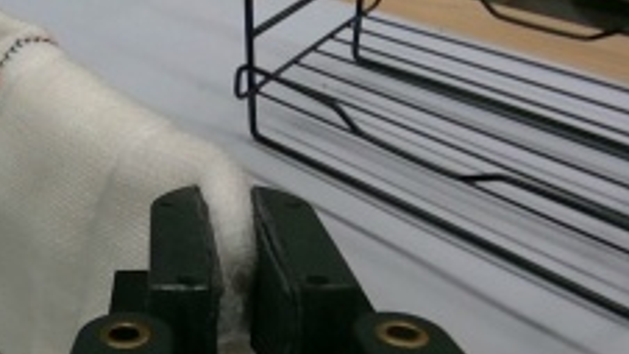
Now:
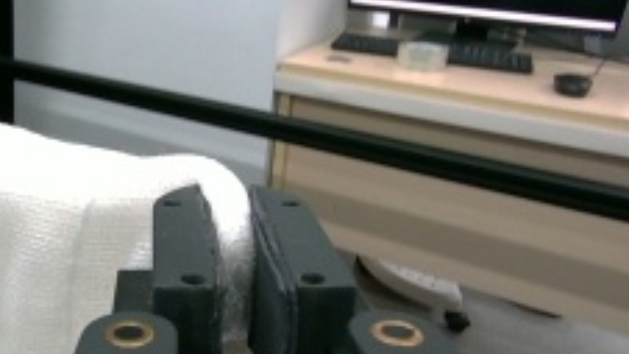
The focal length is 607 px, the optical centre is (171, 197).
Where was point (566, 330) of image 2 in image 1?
out of view
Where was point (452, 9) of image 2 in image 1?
out of view
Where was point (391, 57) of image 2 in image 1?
out of view
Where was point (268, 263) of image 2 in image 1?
on the gripper
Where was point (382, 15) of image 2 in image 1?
out of view
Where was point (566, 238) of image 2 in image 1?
out of view
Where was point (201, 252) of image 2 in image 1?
on the gripper
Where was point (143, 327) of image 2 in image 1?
on the gripper
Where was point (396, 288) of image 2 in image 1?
out of view
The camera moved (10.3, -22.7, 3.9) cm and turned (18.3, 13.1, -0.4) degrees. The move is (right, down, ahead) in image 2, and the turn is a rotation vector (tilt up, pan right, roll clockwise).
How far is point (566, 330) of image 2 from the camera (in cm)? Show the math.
Same point in image 1: out of view, so can't triangulate
Depth ≈ 168.8 cm
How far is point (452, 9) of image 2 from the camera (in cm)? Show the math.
Same point in image 1: out of view, so can't triangulate
Depth ≈ 147.8 cm
